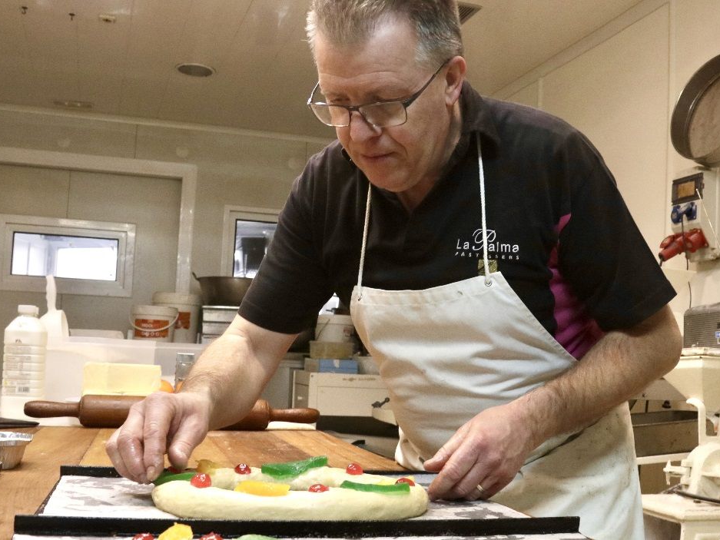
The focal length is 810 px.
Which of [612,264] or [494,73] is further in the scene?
[494,73]

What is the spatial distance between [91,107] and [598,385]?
531 centimetres

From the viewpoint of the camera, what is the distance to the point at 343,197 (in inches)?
58.5

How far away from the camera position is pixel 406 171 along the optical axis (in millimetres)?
1298

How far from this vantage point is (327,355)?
5.09 meters

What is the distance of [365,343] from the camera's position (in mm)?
1520

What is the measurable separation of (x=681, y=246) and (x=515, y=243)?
2.16 metres

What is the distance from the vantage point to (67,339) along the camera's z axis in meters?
2.58

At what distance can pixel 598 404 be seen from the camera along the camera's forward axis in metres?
1.24

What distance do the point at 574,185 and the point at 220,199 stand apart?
5.13 metres

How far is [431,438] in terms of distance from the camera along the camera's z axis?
4.63ft

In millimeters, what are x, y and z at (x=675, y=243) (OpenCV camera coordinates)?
(1278, -106, 3246)

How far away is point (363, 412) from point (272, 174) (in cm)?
236

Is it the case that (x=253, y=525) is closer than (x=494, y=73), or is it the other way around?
(x=253, y=525)

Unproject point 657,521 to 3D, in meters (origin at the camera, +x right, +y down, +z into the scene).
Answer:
(0.87, 0.73, 2.33)

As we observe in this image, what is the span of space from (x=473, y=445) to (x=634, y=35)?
3306mm

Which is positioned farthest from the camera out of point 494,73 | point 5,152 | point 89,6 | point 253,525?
point 5,152

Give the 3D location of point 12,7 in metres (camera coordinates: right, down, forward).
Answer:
(-1.75, -1.32, 4.14)

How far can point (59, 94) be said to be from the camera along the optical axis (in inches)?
220

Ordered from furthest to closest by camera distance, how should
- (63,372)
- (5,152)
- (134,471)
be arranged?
(5,152)
(63,372)
(134,471)

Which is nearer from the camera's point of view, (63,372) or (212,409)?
(212,409)

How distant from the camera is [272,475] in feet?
3.72

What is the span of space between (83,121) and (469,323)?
5.31 m
